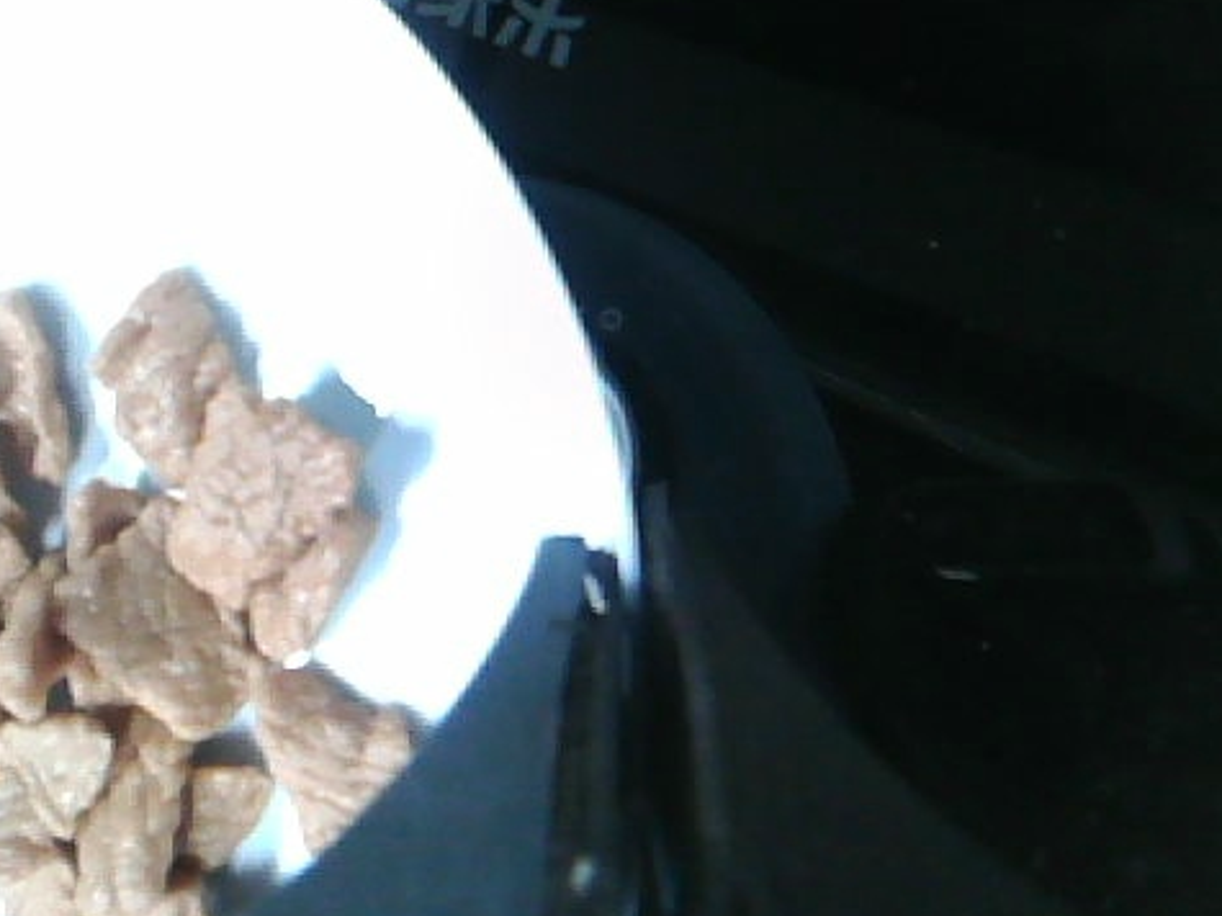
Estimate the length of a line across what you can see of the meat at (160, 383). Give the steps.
Physical size: about 1.4 cm
Endpoints: (116, 402), (230, 356)
Apparent size = sqrt((230 - 116)^2 + (402 - 356)^2) = 123 px
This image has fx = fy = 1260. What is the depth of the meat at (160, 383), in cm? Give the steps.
Depth = focal length * physical size / apparent size = 1260 * 1.4 / 123 = 14.3 cm
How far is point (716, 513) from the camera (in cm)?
17.1
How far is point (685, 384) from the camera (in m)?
0.176
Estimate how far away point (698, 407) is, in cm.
17.5
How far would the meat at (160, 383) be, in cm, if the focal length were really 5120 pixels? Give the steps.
Depth = focal length * physical size / apparent size = 5120 * 1.4 / 123 = 58.3 cm
